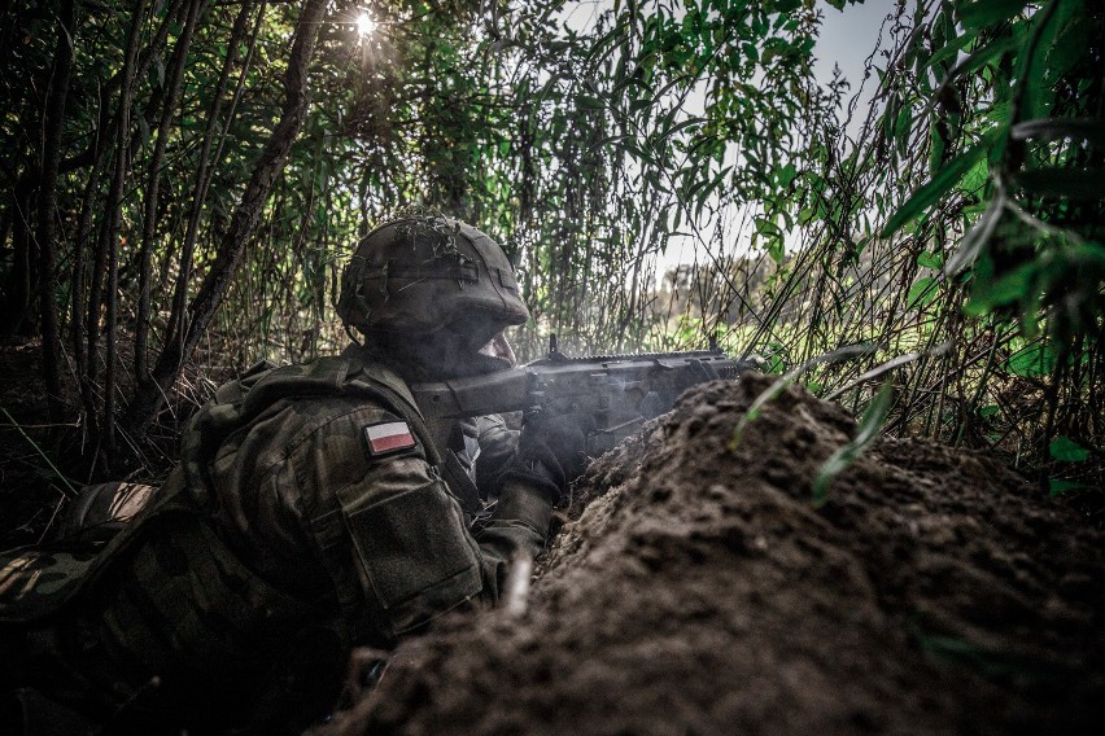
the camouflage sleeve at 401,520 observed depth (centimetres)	76
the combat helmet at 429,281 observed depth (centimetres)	98
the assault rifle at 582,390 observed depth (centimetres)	107
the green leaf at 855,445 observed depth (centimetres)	36
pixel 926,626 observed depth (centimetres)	34
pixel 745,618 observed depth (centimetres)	34
